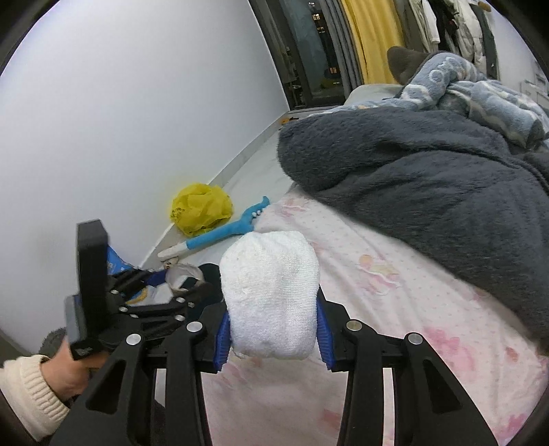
Checking the spot at pixel <353, 195> against the spot at pixel <329, 107>, the farther from the camera turns out to be the spot at pixel <329, 107>.
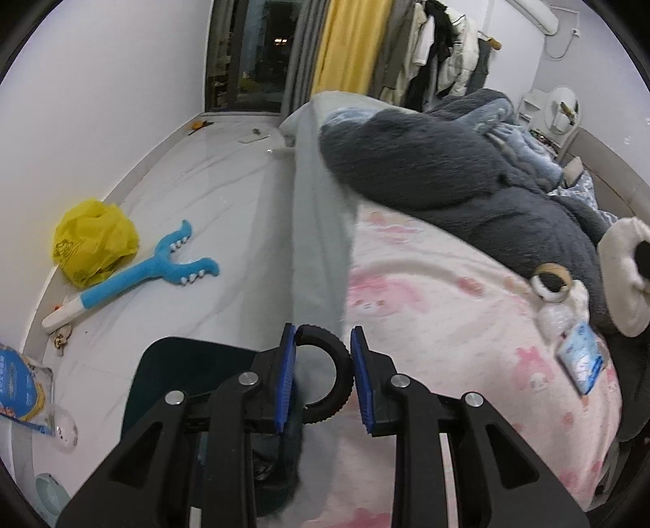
Checking the spot at pixel <401, 150> against the spot at pixel <266, 67>, the farther from the camera turns out to be the spot at pixel <266, 67>.
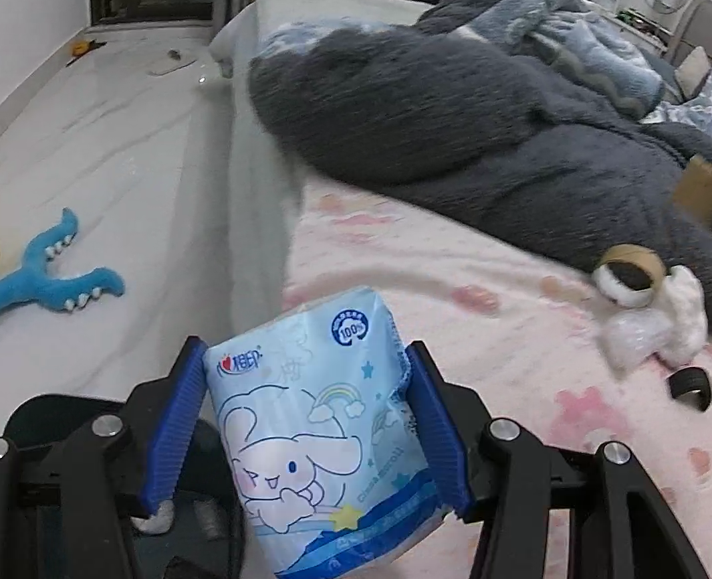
Checking the spot at pixel <240, 398> against the spot at pixel <153, 486>, the farther from the camera turns out to be the spot at pixel <240, 398>.
